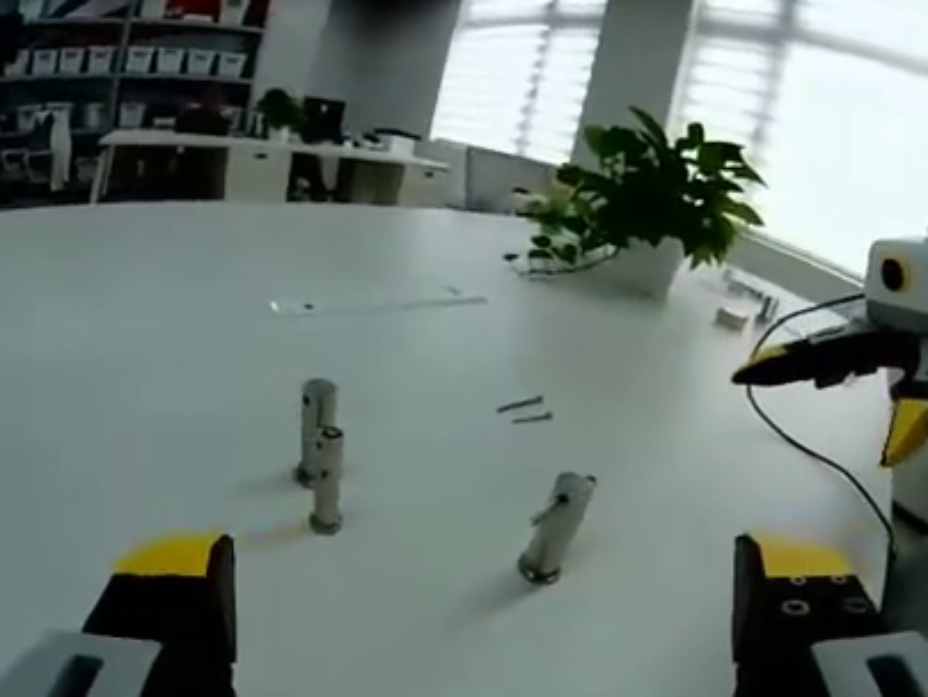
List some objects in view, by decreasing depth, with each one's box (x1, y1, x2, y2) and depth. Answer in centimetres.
- white storage box: [156, 48, 186, 73], 353.4 cm
- white storage box: [124, 46, 156, 73], 331.1 cm
- green potted plant: [254, 87, 305, 140], 287.7 cm
- white desk: [92, 131, 449, 206], 247.3 cm
- green potted plant: [522, 108, 763, 298], 84.1 cm
- metal cylinder: [296, 378, 337, 486], 24.6 cm
- metal cylinder: [518, 472, 596, 585], 22.1 cm
- metal cylinder: [309, 426, 344, 534], 21.5 cm

